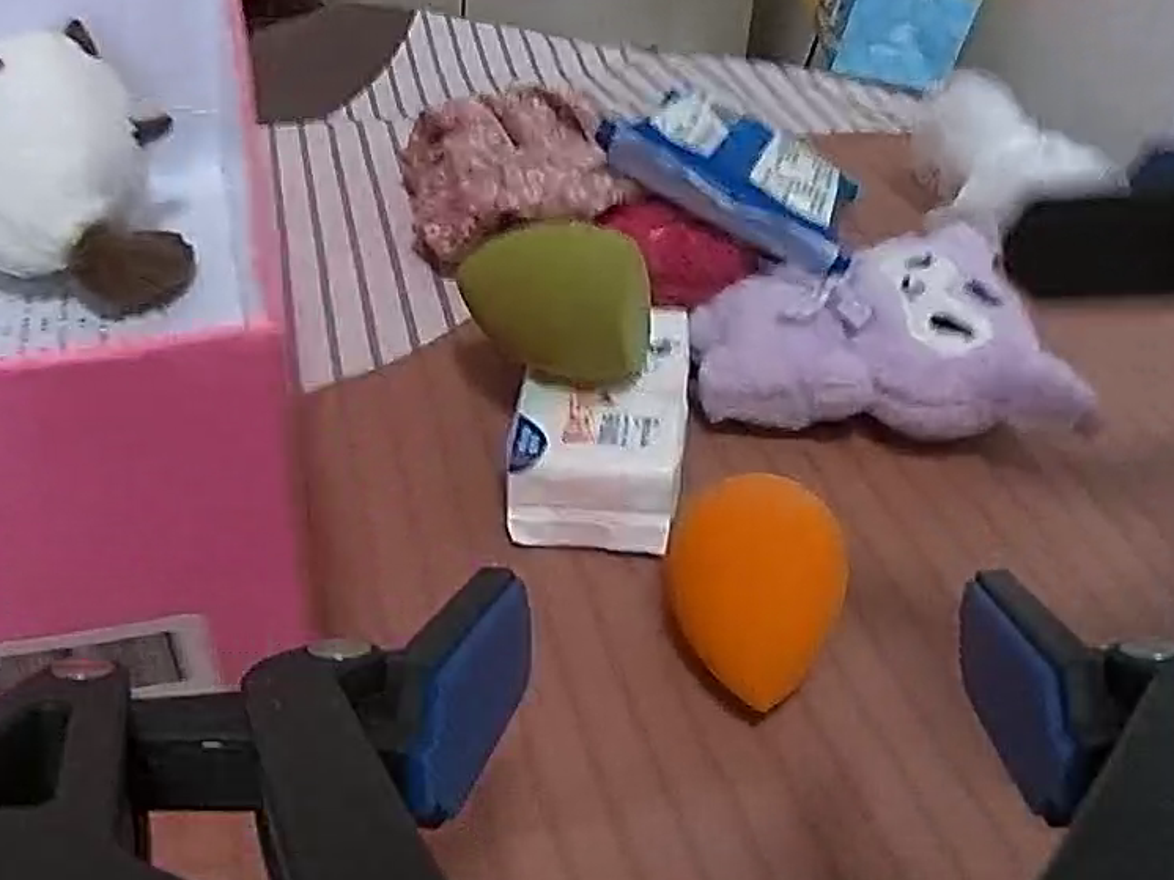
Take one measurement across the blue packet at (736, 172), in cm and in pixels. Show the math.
True size ~ 7.3 cm
Edge pixels: (641, 116), (839, 232)
Size in pixels = sqrt((839 - 641)**2 + (232 - 116)**2) = 229 px
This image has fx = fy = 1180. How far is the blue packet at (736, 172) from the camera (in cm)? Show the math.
Depth = focal length * true size / size in pixels = 1180 * 7.3 / 229 = 37.6 cm
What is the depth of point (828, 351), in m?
0.327
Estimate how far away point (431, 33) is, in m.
0.607
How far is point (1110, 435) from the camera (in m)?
0.357
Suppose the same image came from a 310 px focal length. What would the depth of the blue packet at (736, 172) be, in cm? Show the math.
Depth = focal length * true size / size in pixels = 310 * 7.3 / 229 = 9.9 cm
